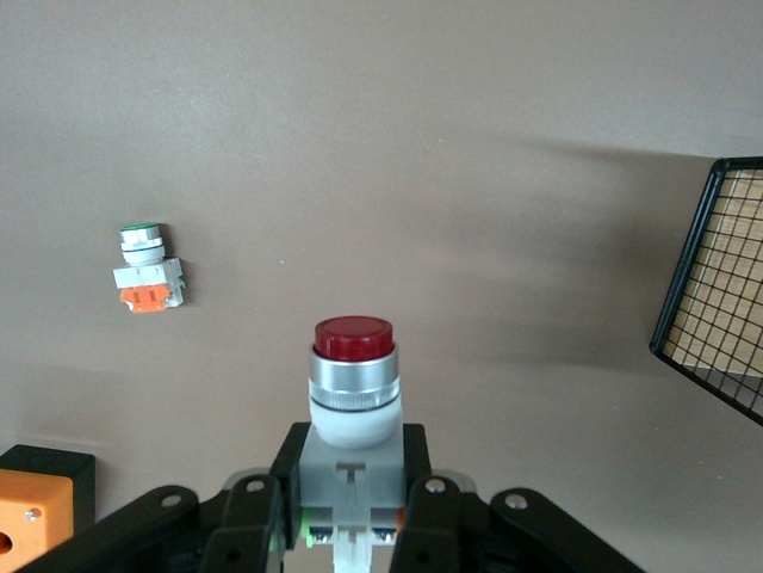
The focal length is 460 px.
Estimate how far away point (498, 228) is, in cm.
35.3
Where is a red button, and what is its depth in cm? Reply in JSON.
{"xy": [346, 339], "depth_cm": 13.1}
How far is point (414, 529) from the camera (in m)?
0.09
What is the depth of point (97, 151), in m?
0.34
